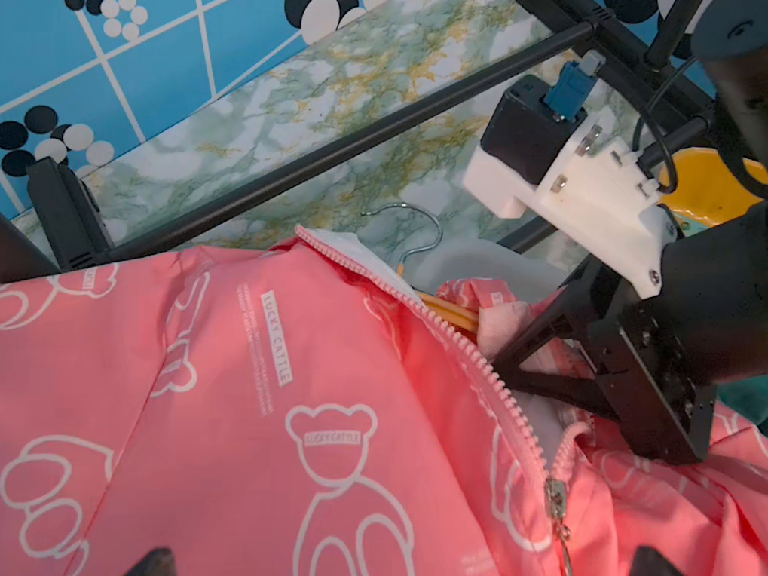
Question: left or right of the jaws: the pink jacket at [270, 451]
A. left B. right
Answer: A

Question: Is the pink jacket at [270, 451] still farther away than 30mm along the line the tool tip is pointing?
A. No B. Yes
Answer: B

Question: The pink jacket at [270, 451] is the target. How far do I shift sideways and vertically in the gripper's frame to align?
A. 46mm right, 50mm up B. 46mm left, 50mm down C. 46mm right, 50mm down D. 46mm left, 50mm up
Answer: B

